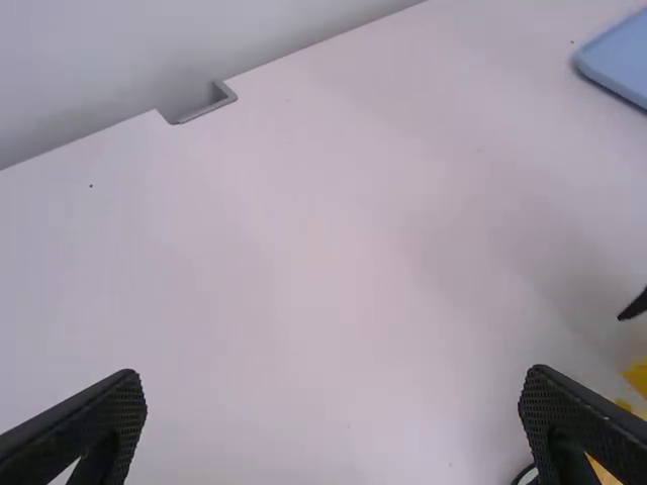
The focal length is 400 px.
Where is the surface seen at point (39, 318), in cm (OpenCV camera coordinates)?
(-17.4, 4.3, 23.3)

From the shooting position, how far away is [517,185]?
326 mm

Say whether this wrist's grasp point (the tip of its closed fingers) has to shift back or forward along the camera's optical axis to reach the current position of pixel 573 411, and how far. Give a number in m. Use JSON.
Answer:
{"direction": "back", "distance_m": 0.020}

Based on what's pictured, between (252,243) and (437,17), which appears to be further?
(437,17)

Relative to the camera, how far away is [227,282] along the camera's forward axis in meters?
0.256

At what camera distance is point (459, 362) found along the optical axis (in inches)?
9.45

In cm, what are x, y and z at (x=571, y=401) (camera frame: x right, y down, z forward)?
(4.6, 3.0, 7.6)

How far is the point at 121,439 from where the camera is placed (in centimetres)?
8.5

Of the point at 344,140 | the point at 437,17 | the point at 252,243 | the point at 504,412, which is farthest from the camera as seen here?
the point at 437,17

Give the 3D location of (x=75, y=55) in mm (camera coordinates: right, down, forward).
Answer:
(-193, -144, 293)

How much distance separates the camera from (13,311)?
234 mm

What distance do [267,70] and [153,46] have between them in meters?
0.104

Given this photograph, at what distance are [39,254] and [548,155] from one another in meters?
0.405

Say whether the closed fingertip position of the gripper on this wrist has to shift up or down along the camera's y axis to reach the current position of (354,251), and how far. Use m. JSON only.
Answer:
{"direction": "up", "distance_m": 0.031}

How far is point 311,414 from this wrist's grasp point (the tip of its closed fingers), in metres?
0.136

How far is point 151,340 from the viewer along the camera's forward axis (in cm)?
23.1

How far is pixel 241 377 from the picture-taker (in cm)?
22.4

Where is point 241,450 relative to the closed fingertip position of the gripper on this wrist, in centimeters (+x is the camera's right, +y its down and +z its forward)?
(-4.8, 7.2, 11.0)

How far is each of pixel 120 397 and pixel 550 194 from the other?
1.108 ft

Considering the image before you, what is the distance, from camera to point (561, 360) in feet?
0.808

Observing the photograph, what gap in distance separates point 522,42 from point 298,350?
43.7 cm

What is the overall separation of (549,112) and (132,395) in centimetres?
42.5

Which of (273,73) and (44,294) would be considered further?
(273,73)

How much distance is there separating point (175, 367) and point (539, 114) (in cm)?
38.5

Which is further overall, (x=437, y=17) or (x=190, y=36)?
(x=437, y=17)

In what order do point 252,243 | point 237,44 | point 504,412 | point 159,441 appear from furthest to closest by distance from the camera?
point 237,44 > point 252,243 > point 504,412 > point 159,441

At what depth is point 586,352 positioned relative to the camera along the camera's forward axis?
25.1 cm
